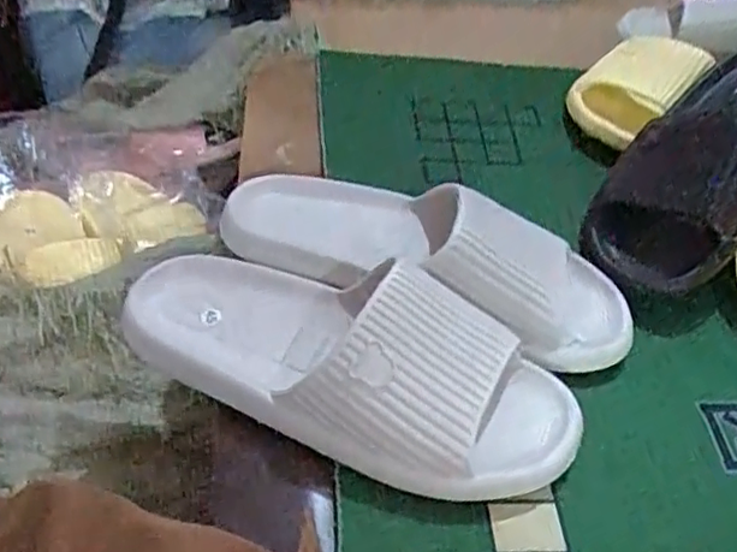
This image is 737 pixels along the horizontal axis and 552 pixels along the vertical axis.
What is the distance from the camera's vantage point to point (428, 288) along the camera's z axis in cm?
44.1

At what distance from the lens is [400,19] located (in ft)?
2.97

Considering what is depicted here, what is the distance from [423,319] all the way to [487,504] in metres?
0.11

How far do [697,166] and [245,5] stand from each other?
0.65m

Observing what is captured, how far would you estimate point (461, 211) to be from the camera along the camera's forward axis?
483 millimetres

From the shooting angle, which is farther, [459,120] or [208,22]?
[208,22]

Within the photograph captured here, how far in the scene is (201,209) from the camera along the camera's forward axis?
2.467 feet

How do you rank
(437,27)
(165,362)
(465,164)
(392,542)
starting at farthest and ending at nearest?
(437,27)
(465,164)
(165,362)
(392,542)

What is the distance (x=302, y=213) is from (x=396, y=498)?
234 mm

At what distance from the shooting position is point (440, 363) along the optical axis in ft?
1.37

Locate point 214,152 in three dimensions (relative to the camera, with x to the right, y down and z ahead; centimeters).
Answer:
(-18.0, -14.4, 89.4)

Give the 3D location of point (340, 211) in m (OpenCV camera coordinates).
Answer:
(-0.020, -0.047, 0.556)

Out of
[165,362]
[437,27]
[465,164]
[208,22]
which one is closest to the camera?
[165,362]

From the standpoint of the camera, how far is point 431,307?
0.43 meters

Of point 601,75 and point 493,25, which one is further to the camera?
point 493,25

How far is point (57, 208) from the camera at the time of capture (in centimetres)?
74.7

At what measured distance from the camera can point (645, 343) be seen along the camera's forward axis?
1.685 feet

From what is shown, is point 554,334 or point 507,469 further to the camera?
point 554,334

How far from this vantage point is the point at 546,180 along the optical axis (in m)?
0.72

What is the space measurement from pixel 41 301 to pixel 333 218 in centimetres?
23.1

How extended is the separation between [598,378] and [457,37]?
61.3cm

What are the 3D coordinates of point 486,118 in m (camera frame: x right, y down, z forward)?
(0.106, -0.142, 0.693)

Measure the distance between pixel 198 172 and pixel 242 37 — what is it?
16.1 centimetres
